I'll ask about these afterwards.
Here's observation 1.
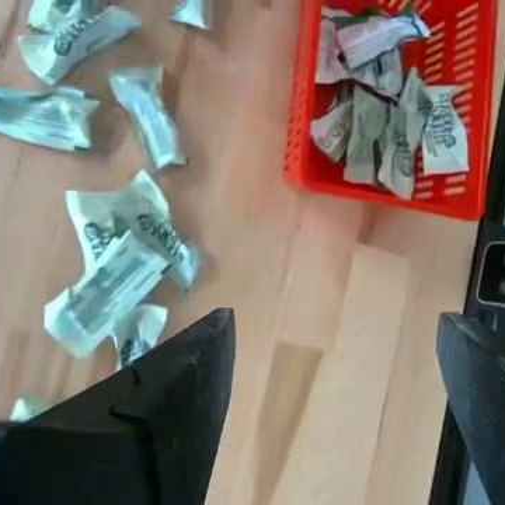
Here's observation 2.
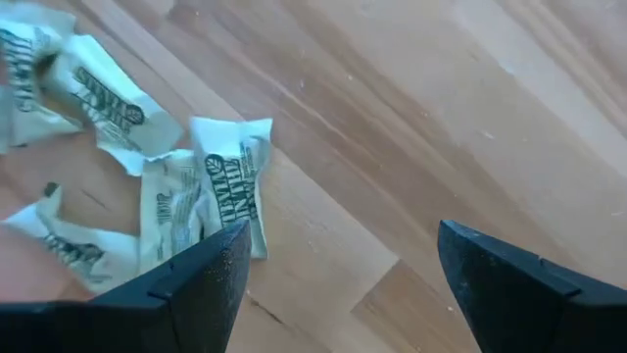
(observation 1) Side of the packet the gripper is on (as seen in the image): right
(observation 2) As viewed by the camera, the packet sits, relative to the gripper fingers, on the left.
